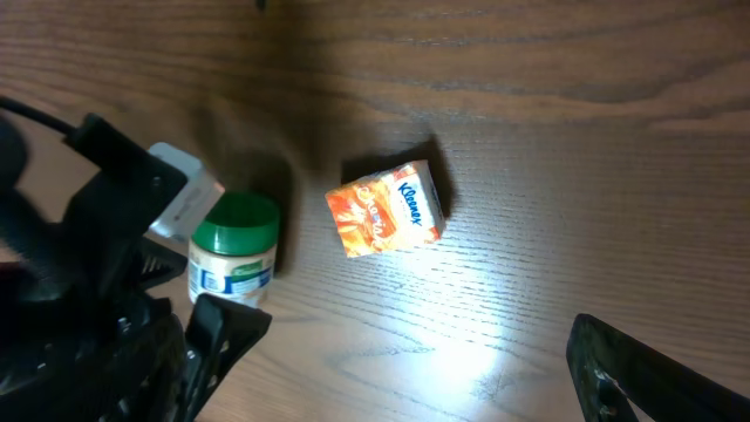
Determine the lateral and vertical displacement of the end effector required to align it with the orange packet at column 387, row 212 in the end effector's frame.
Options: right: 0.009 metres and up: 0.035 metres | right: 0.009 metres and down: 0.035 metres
right: 0.009 metres and down: 0.035 metres
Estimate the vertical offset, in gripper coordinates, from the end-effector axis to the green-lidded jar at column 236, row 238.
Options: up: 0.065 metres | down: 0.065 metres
down: 0.065 metres
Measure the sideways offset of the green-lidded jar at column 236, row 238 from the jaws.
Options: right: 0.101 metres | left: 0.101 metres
left: 0.101 metres
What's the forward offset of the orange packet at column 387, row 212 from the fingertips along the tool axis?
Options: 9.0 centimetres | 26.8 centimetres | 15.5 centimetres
15.5 centimetres
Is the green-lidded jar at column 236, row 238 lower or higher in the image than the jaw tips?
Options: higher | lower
higher
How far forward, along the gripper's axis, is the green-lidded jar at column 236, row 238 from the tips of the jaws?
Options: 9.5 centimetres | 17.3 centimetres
17.3 centimetres
